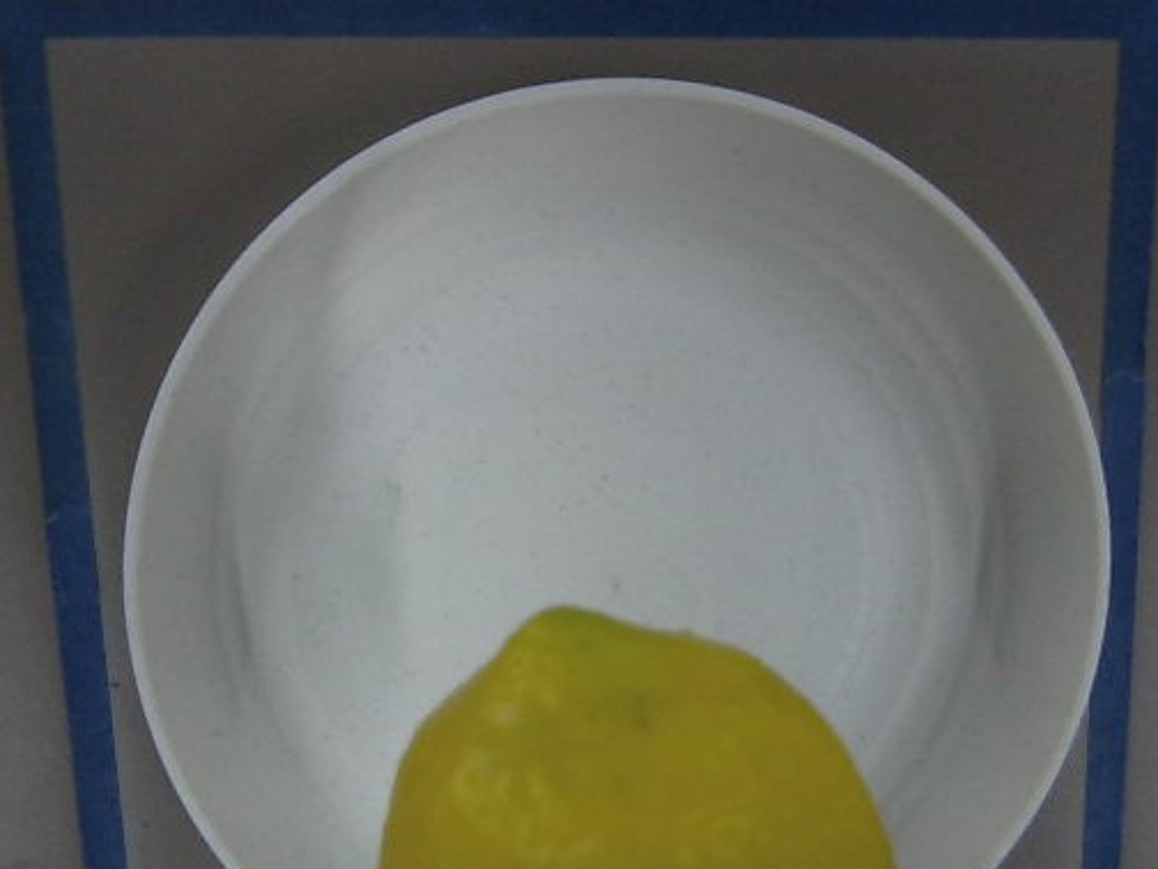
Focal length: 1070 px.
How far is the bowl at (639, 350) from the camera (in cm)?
21.1
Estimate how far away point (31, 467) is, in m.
0.23
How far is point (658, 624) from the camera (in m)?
0.24
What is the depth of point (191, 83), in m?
0.22
